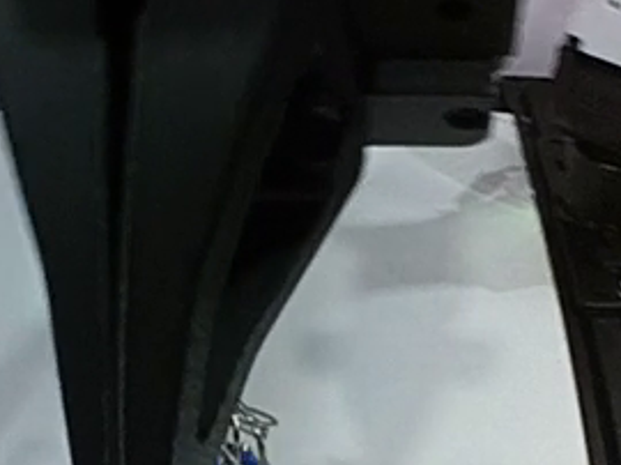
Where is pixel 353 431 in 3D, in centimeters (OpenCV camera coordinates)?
(2.5, 11.1, 43.4)

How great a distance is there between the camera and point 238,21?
0.087m

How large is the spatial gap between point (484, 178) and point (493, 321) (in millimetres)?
154

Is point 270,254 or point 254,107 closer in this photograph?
point 254,107

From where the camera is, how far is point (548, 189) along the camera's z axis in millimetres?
586

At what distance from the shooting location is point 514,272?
1.743 feet

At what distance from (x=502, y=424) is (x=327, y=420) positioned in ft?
0.330

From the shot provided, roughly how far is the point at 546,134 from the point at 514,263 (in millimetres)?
167

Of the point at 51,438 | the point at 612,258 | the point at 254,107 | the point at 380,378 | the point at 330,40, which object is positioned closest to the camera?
the point at 254,107

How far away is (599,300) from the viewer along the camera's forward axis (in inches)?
19.65

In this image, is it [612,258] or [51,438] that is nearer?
[51,438]

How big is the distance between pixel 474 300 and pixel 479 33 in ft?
1.330

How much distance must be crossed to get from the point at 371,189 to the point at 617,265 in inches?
7.67

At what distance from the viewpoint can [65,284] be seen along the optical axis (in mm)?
90

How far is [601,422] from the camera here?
43.1 cm

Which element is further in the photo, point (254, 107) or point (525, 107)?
point (525, 107)

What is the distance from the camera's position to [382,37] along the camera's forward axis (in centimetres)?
12.4

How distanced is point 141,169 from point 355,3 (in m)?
0.048

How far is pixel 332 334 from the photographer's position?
492 millimetres

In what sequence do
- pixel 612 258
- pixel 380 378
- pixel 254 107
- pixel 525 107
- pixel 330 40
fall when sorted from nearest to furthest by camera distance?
pixel 254 107 → pixel 330 40 → pixel 380 378 → pixel 612 258 → pixel 525 107

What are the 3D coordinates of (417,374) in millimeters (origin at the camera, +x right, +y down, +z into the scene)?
(65, 84, 465)

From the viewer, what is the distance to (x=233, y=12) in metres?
0.087

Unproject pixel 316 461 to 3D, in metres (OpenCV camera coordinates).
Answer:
(0.005, 0.124, 0.417)
